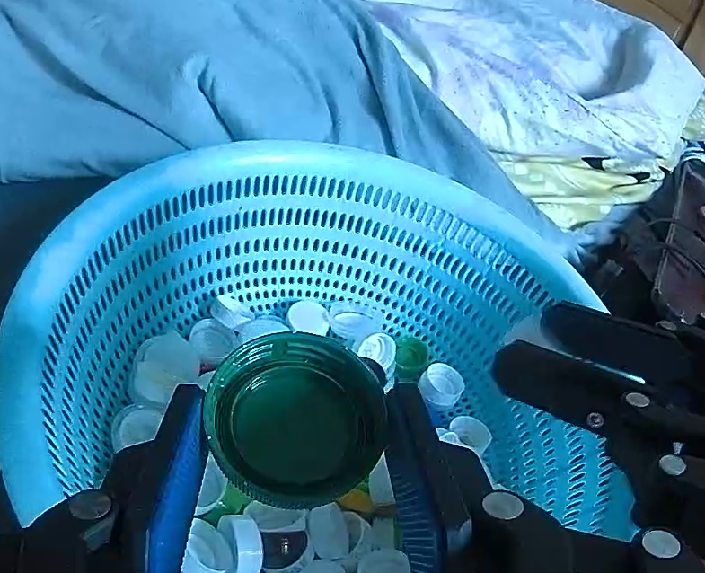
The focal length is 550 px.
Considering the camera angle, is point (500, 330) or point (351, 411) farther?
point (500, 330)

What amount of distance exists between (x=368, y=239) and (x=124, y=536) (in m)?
0.347

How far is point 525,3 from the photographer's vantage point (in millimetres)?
722

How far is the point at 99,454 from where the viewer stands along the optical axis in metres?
0.269

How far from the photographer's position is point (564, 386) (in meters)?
0.150

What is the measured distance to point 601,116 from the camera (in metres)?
0.539

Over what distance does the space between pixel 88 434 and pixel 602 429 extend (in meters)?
0.245

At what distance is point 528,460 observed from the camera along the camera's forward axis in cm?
34.8

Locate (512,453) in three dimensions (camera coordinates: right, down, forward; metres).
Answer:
(0.112, 0.115, 0.359)

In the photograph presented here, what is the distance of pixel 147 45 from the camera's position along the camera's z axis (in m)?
0.429

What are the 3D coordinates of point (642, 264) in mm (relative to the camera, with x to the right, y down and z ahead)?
(278, -18, 474)

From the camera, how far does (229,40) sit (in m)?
0.483

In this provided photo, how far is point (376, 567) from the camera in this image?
0.255 meters

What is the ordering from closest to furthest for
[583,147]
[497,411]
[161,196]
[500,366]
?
[500,366] < [161,196] < [497,411] < [583,147]

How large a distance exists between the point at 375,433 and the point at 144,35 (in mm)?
452

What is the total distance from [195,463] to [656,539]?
0.281 feet

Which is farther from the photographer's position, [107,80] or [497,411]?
[107,80]

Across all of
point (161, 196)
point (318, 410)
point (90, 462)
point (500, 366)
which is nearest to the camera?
point (318, 410)

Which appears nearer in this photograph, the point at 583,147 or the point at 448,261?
the point at 448,261

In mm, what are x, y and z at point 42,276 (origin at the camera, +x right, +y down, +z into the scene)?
(-151, -4, 239)

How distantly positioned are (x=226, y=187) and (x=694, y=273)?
0.429 m

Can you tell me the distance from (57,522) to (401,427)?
6.5 centimetres

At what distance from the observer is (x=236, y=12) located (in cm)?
53.9
